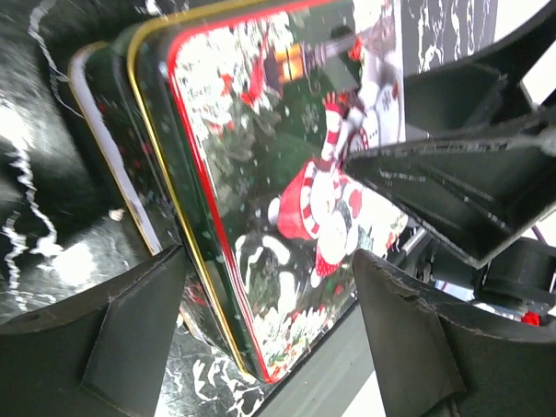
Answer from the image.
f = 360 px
At what distance from the camera does the spot at [354, 157] appear? Use cm. Round it. Answer: 18 centimeters.
Would the spot at [65, 366] be farther from the viewpoint than the spot at [338, 25]? Answer yes or no. Answer: No.
Relative to the camera, is the spot at [293, 411] farther off than the spot at [506, 119]? Answer yes or no. Answer: Yes.
Which of these is closer to the viewer: the spot at [477, 36] or the spot at [97, 81]? Answer: The spot at [97, 81].
